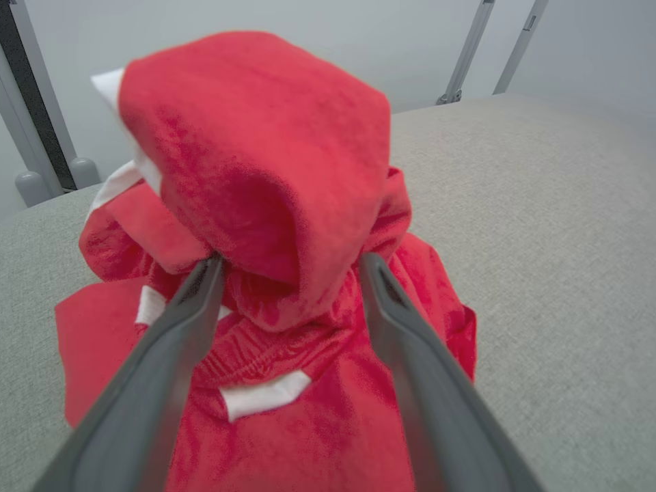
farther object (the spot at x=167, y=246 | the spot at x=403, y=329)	The spot at x=167, y=246
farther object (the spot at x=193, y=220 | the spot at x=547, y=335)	The spot at x=547, y=335
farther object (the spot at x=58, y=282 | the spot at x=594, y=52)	The spot at x=594, y=52
